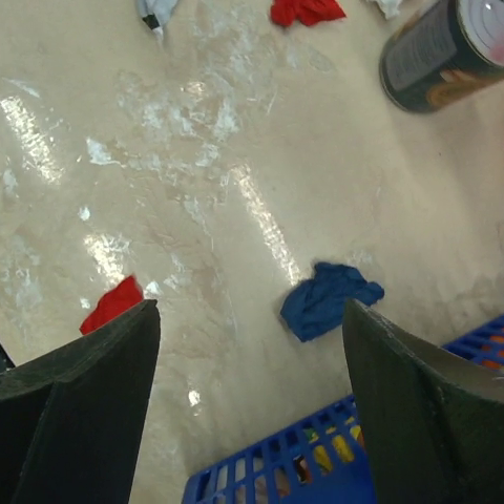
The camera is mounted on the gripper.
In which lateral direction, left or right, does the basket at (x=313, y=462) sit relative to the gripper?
right
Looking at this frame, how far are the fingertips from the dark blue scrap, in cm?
18.4 centimetres
